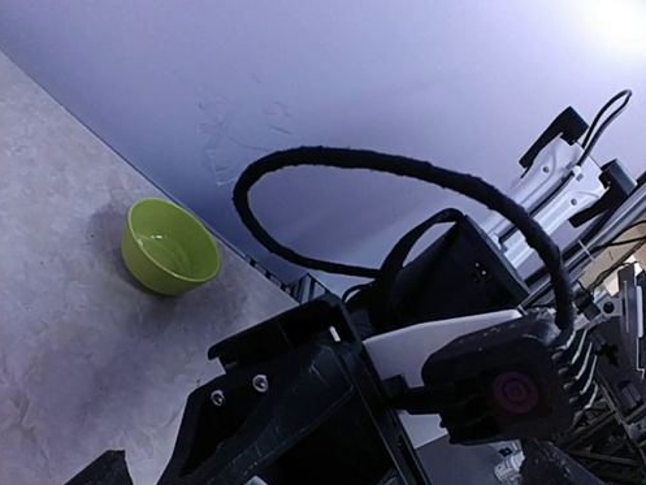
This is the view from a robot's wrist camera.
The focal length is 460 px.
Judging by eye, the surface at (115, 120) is 0.634 m from the camera.
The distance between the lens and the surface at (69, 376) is 0.311 m.
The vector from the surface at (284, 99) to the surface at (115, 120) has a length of 0.263 m.
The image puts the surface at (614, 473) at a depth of 2.506 m.
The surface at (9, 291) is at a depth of 0.315 m.
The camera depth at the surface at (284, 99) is 0.615 m.
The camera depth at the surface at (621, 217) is 0.639 m.
